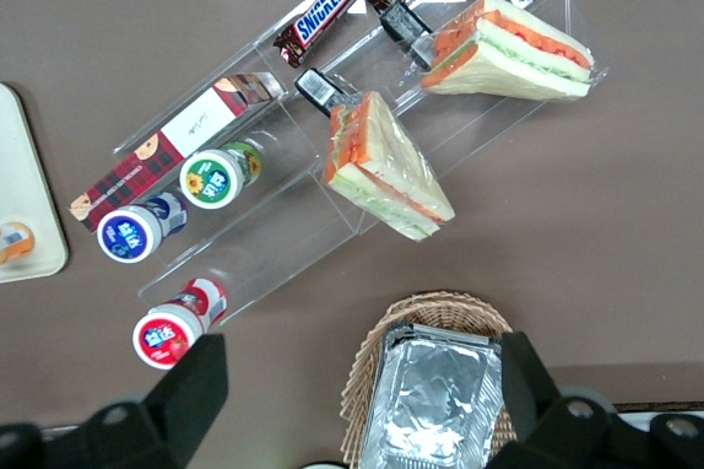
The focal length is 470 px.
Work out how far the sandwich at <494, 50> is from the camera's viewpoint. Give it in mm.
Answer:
The camera is 342 millimetres from the sandwich at <494, 50>.
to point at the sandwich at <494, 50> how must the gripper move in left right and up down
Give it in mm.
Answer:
Move 79 millimetres right and 118 millimetres up.
